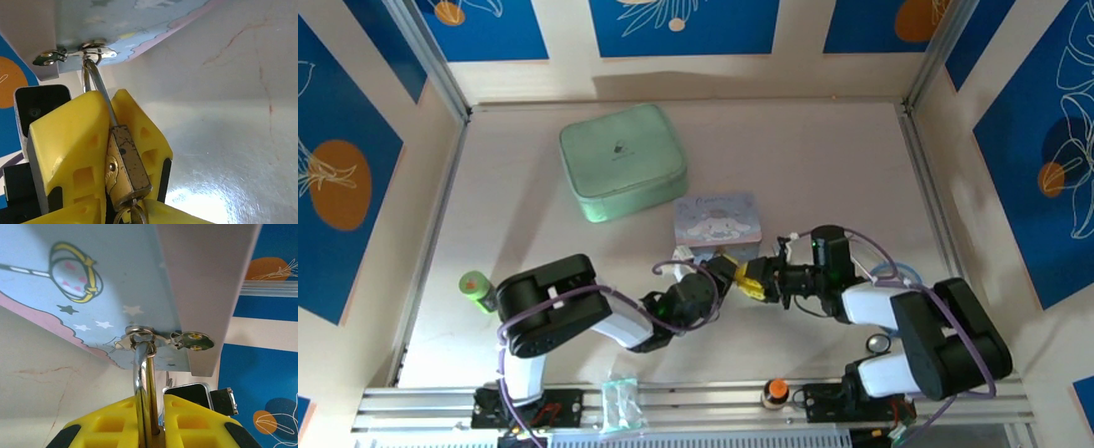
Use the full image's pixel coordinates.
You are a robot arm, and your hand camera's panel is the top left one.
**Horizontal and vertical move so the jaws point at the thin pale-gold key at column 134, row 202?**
Right by 0.00 m, up by 0.01 m

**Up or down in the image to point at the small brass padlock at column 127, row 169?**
Up

